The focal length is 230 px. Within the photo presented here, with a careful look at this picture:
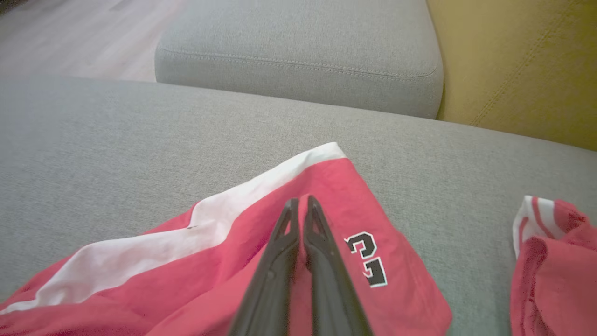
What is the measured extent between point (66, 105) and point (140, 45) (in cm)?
105.6

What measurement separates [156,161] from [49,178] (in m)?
0.10

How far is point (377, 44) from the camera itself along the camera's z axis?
382 millimetres

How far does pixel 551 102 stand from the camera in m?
0.29

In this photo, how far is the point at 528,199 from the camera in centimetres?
15.6

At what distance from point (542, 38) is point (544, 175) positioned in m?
0.17

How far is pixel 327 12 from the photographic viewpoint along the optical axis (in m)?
0.41

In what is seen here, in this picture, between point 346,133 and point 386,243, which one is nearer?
point 386,243

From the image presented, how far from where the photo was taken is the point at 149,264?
5.85 inches

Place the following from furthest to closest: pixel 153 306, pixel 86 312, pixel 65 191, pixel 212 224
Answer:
pixel 65 191 > pixel 212 224 > pixel 153 306 > pixel 86 312

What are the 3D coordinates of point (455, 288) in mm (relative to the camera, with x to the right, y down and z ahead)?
(106, 69, 153)

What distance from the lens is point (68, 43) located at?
108.5 centimetres

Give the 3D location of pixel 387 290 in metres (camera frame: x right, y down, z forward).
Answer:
(0.052, 0.061, 0.133)

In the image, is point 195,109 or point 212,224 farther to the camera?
point 195,109

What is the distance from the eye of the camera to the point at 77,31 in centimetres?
114.4

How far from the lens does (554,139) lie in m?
0.32

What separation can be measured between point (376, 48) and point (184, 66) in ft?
1.12

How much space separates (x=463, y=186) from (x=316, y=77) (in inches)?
11.21

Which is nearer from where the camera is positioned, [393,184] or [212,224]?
[212,224]

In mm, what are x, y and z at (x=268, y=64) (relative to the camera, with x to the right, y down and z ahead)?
(-52, -208, 389)

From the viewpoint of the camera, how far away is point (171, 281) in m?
0.14

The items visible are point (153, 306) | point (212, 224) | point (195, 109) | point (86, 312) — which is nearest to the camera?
point (86, 312)

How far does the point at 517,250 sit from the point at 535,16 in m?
0.28
